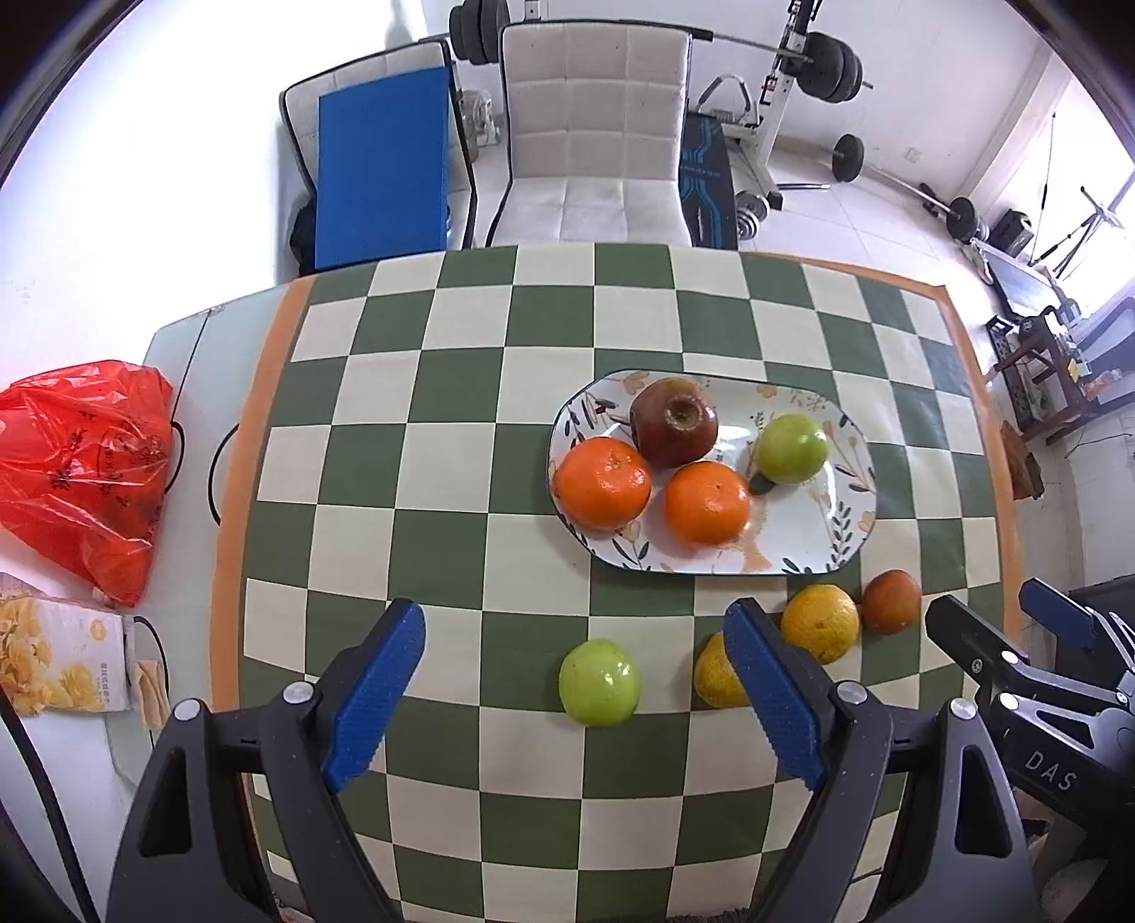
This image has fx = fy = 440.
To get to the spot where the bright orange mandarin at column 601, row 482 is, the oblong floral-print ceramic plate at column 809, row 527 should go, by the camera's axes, 6.8in to the left, 1.4in up and 1.5in back.
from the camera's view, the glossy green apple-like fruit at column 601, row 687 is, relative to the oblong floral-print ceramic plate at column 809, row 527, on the left.
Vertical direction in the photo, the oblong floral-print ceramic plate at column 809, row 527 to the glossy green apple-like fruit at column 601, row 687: down.
